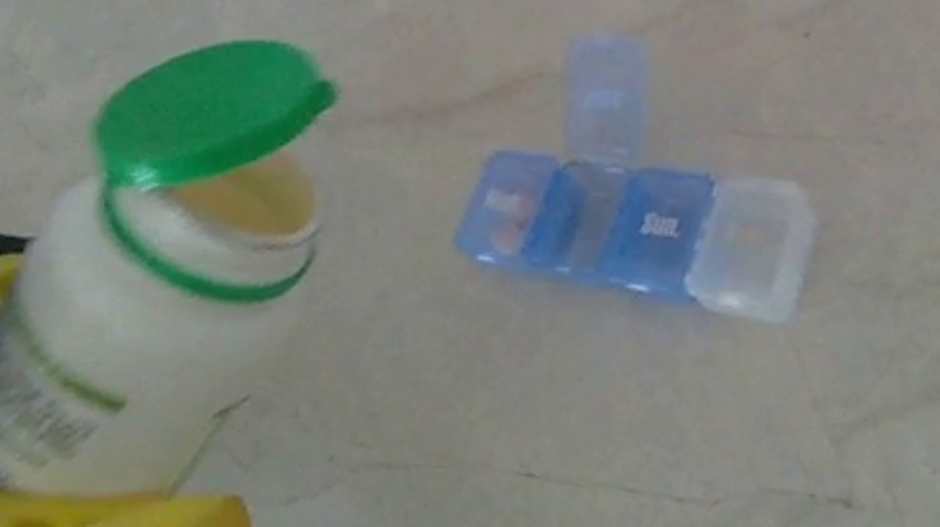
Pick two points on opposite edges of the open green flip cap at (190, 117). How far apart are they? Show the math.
Real size ≈ 3.9 cm
Edges: (98, 145), (323, 78)
Size in the image = √((323 − 98)² + (145 − 78)²) = 235 px
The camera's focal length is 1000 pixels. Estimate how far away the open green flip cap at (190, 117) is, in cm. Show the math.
Distance from the camera = focal length × real size / size in the image = 1000 × 3.9 / 235 = 16.6 cm
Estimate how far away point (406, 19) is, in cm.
43.7
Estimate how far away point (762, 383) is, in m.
0.290
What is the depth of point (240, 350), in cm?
18.4
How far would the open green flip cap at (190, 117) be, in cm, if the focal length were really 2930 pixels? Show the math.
Distance from the camera = focal length × real size / size in the image = 2930 × 3.9 / 235 = 48.6 cm
